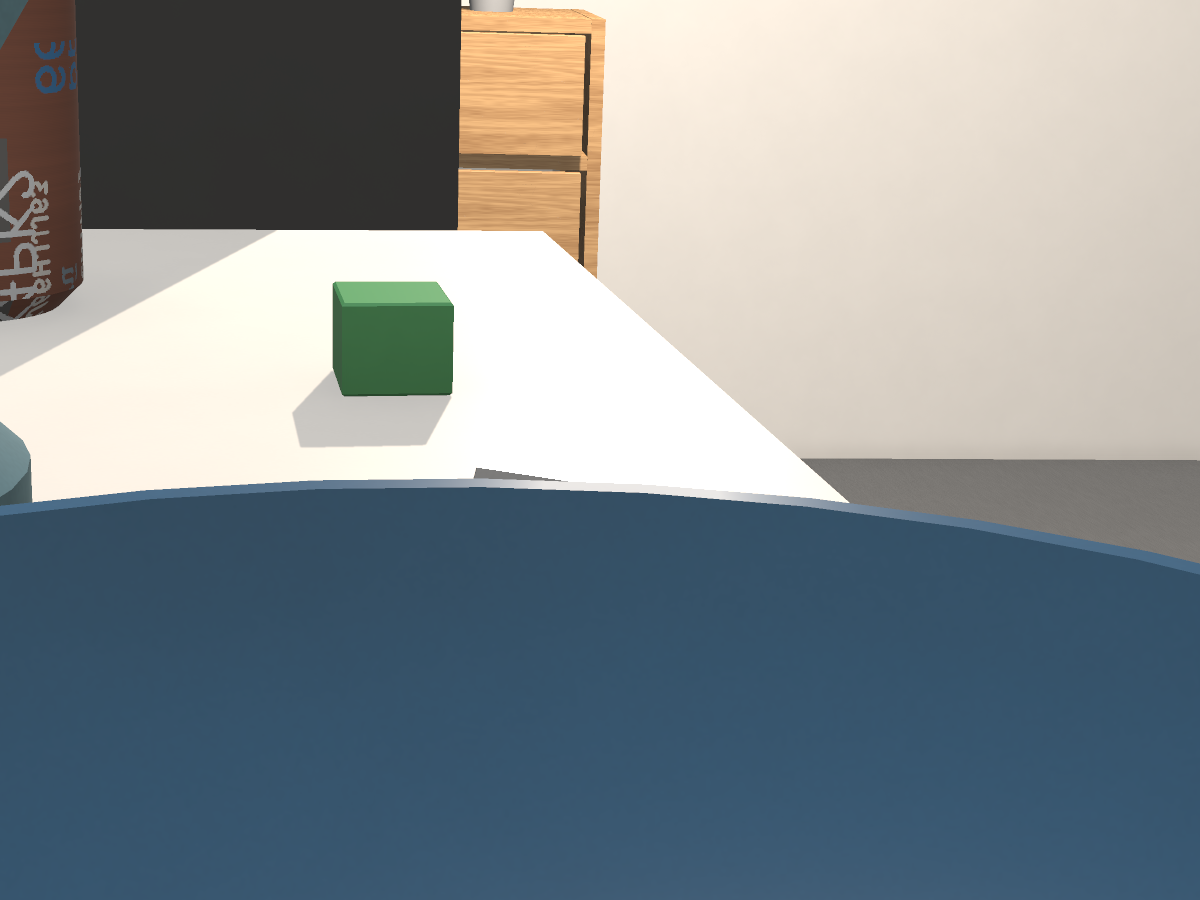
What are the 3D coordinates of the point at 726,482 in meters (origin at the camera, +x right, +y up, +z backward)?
(0.023, -0.006, -0.362)

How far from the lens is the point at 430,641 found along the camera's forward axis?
18.5 cm

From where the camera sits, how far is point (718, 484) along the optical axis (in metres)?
0.360

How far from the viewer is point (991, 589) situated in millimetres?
179

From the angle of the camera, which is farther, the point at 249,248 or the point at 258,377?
the point at 249,248

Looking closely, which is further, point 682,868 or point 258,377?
point 258,377

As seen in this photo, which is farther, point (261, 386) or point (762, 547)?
point (261, 386)

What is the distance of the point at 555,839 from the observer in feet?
0.585

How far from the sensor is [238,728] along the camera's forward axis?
0.179 m

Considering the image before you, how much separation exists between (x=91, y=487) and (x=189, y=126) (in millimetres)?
585

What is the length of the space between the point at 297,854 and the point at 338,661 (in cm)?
1.8

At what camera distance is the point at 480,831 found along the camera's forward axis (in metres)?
0.179

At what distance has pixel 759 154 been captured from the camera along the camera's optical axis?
345.6 cm

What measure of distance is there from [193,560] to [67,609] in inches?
0.47

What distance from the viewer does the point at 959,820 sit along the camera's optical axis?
17.3 cm

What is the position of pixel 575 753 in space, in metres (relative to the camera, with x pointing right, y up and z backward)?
(-0.002, -0.028, -0.182)
